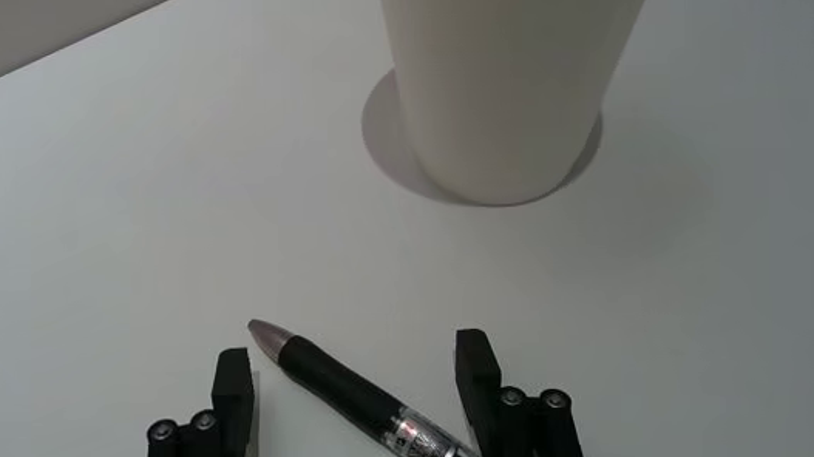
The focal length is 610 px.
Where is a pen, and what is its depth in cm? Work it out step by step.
Position in the image: (337, 380)
Opposite edges: (360, 428), (385, 391)
Size in the image = √((385 − 360)² + (428 − 391)²) = 45 px
Actual size ≈ 1.2 cm
Distance from the camera = focal length × actual size ÷ size in the image = 610 × 1.2 ÷ 45 = 16.3 cm
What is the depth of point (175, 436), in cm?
15.0
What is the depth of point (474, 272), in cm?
20.5
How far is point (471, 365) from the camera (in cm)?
16.3
